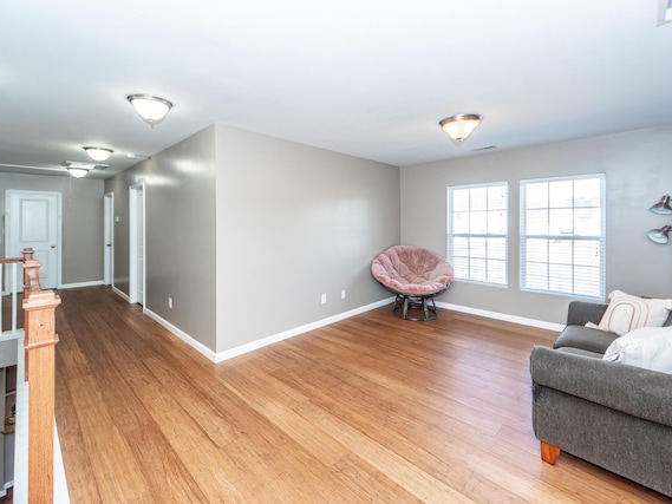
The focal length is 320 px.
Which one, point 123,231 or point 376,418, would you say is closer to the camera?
point 376,418

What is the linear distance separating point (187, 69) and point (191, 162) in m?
1.69

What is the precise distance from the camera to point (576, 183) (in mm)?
3987

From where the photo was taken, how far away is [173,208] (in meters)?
4.13

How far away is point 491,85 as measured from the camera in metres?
2.42

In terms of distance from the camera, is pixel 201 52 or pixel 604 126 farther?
pixel 604 126

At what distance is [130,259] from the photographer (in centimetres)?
577

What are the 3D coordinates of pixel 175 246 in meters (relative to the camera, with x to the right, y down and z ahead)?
(-2.00, -0.07, 4.09)

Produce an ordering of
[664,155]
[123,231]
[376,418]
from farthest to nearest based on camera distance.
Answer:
[123,231], [664,155], [376,418]

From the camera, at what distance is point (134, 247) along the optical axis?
570 centimetres

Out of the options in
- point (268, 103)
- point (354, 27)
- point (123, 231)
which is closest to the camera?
point (354, 27)

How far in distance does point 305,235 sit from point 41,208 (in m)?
5.97

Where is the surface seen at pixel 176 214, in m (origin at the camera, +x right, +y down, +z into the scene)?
(-1.96, -0.47, 4.04)

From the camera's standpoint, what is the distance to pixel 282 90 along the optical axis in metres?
2.49

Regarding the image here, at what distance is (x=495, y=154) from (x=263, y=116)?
3329 mm

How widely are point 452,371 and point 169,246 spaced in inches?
144

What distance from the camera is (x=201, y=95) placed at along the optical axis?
8.46ft

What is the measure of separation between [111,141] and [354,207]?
319cm

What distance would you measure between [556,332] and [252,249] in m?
3.90

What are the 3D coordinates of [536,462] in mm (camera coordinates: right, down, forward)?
(1173, 1226, 1873)

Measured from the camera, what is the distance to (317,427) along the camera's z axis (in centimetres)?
224

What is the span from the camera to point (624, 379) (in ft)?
5.07

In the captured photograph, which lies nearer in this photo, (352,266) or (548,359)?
(548,359)
